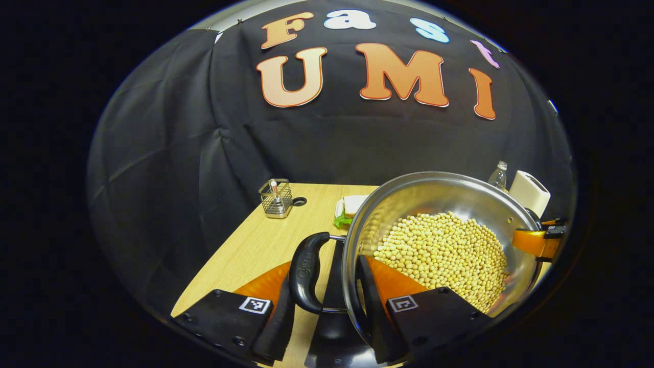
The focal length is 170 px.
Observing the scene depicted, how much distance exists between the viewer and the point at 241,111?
2.048 ft

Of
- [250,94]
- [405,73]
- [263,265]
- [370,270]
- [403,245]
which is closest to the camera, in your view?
[370,270]

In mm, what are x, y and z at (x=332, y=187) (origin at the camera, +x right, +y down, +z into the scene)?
(30, 9, 677)

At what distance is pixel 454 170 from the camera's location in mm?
525

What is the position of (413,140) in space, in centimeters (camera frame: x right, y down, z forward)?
(33.5, -19.7, 54.1)

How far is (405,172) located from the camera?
2.032 feet

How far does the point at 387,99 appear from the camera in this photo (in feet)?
1.606

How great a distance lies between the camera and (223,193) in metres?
0.685

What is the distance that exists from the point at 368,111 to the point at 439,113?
11.09 inches

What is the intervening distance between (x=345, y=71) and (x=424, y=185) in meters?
0.546

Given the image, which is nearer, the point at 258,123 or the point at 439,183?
the point at 439,183

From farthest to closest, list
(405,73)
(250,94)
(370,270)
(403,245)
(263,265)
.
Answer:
1. (250,94)
2. (405,73)
3. (263,265)
4. (403,245)
5. (370,270)

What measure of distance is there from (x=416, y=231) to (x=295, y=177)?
2.171 feet

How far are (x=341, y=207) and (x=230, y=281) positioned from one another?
40.1cm

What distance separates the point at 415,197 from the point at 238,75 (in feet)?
2.822

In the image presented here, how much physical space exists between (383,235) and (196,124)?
32.23 inches

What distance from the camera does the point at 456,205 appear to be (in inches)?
7.74

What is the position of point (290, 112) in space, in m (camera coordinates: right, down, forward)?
(-0.143, -0.338, 0.592)

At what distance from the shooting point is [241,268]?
30.7cm

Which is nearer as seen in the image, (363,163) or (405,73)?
(405,73)

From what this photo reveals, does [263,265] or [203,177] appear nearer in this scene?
[263,265]

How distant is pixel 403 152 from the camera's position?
0.579 m

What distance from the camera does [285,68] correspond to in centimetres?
48.1
